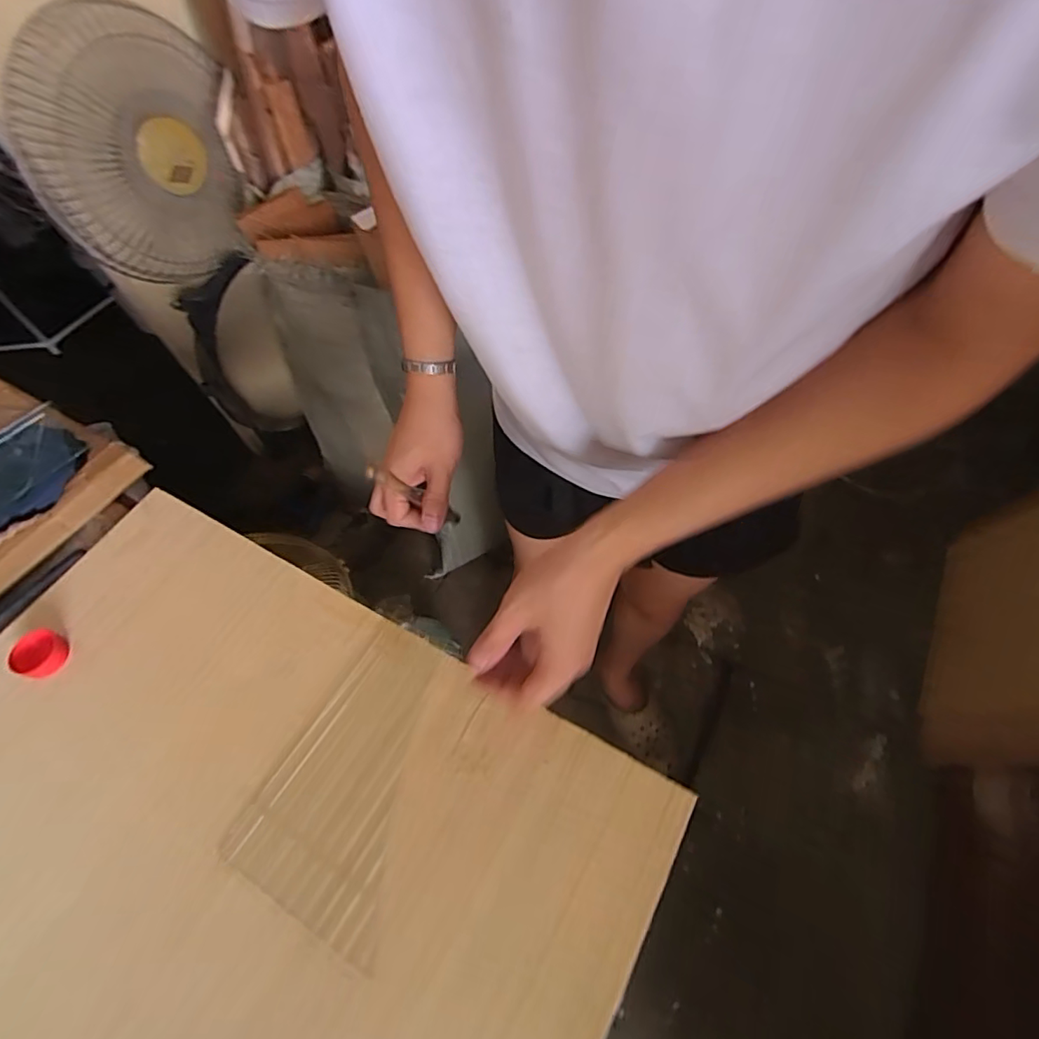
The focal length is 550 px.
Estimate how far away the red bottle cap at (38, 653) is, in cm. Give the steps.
Opposite edges: (8, 653), (70, 653)
Actual span ≈ 5.6 cm
Span in the image = 70 - 8 = 62 px
Depth = focal length × actual span / span in the image = 550 × 5.6 / 62 = 49.7 cm
